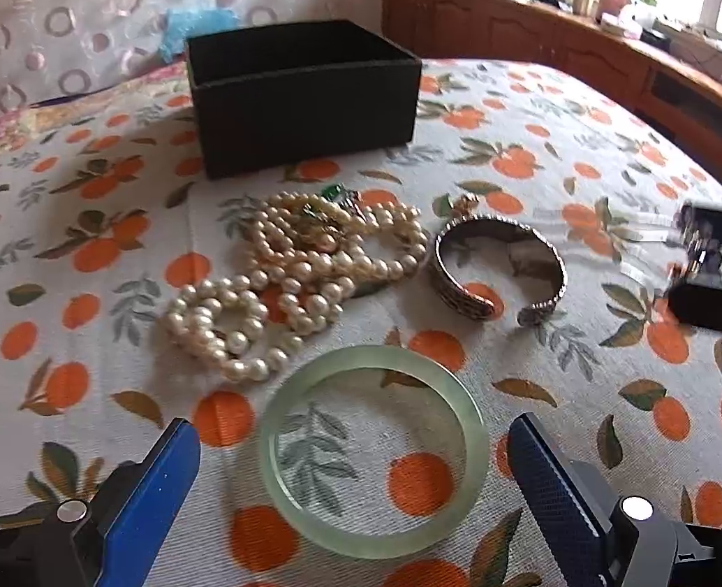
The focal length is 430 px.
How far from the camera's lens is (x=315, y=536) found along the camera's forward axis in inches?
4.29

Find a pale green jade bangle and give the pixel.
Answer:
(373, 452)

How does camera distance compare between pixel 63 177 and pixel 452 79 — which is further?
pixel 452 79

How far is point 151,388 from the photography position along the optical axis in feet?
0.456

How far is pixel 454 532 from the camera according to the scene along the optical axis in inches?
4.43

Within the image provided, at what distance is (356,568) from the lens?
105mm

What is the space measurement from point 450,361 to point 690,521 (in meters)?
0.118

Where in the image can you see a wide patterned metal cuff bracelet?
(499, 270)

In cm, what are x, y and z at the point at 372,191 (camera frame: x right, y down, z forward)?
(0.6, -5.4, 22.3)

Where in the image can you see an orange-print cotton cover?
[7, 263]

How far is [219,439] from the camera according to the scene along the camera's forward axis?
0.129 metres

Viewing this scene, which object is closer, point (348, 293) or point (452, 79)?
point (348, 293)

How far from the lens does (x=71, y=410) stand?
5.07 inches

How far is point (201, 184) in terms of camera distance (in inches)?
8.81

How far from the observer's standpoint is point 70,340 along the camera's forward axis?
149 mm

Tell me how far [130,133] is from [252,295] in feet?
0.673

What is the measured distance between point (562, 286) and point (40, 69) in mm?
2201

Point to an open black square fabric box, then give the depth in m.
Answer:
(304, 99), 0.209 m

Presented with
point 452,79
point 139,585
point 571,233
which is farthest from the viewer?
point 452,79

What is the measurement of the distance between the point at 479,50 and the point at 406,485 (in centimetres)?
185.0

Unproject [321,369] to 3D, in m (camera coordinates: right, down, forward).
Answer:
(-0.013, 0.026, 0.145)
